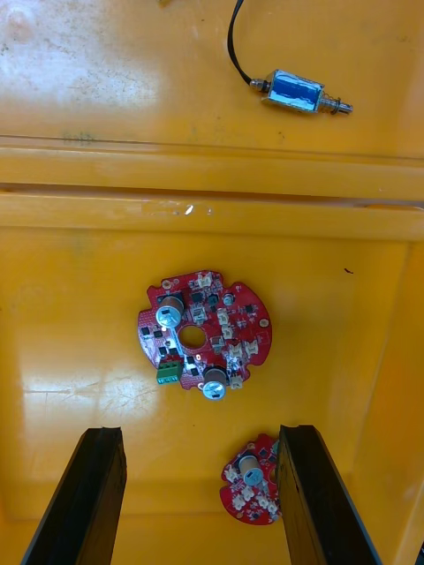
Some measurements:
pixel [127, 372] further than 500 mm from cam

No.

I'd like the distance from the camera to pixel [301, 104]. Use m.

0.191 m.

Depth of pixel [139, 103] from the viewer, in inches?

7.8 in.

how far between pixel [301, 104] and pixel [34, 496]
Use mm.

360 mm.

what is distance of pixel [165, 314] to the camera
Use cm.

21.6 cm.

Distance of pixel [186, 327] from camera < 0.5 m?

Yes.

